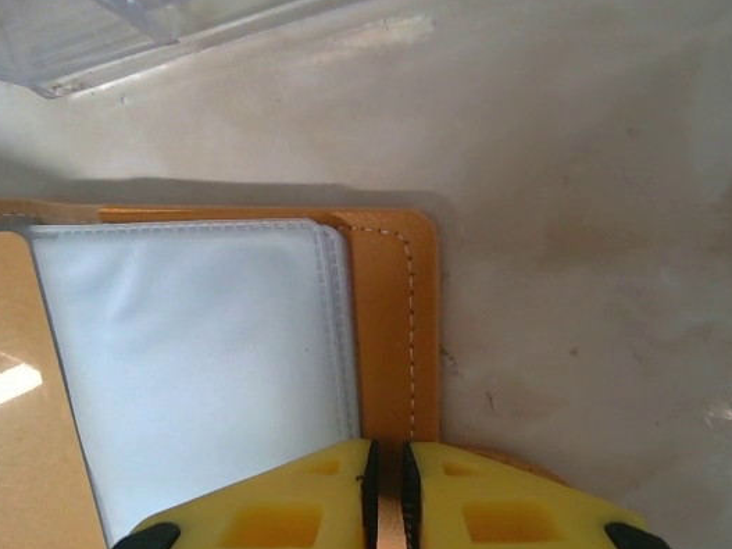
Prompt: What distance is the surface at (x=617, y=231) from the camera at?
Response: ~3.0 in

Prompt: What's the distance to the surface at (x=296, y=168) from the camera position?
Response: ~3.5 in

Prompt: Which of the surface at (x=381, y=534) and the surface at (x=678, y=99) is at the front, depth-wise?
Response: the surface at (x=678, y=99)

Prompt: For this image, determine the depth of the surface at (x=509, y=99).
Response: ~3.0 in

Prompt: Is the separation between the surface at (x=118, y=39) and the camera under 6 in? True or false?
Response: true

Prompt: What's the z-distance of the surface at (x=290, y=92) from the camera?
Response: ~3.4 in

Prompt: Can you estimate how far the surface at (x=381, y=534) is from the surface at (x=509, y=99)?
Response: ~2.9 in

